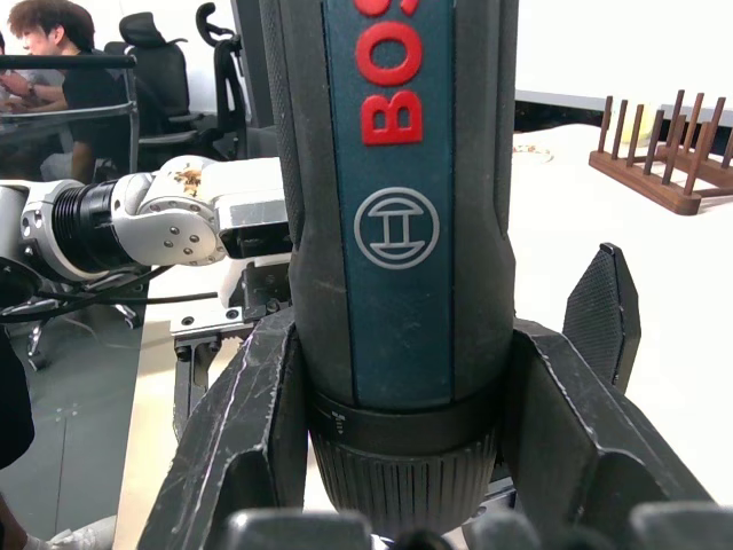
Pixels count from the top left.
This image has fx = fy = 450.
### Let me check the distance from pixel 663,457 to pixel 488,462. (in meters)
0.033 m

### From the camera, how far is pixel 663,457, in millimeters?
57 mm

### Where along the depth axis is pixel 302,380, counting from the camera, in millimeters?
76 mm

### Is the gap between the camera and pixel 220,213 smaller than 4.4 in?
no

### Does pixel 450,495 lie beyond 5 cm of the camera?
yes

